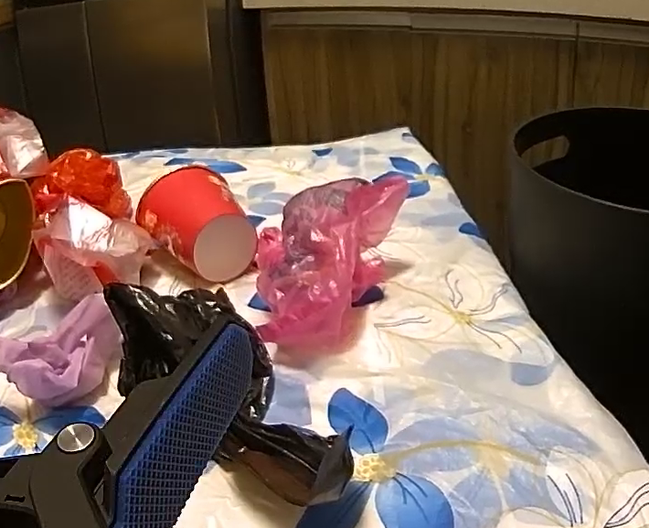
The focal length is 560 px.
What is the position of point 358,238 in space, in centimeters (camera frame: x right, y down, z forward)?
(2.1, -1.6, 34.1)

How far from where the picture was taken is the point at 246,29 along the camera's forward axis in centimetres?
103.9

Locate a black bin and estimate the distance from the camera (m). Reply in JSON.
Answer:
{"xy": [643, 215], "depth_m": 0.286}

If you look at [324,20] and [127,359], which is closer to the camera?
[127,359]

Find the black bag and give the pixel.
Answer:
(186, 334)

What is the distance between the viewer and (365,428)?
28.1cm

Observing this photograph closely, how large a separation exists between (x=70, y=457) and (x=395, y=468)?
20.5cm

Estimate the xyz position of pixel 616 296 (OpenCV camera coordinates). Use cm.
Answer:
(18.6, 2.6, 32.6)

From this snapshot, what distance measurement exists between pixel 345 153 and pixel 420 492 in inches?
18.18

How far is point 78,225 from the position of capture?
0.366 metres

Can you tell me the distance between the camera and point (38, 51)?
1211mm

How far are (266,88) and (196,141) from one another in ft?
0.608

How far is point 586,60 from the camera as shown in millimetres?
799

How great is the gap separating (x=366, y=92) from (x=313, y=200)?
0.720m

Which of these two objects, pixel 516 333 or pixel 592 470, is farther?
pixel 516 333

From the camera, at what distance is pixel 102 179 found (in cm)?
38.1

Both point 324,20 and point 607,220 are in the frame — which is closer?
point 607,220

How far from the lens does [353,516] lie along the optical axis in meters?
0.240

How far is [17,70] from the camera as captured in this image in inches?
51.76
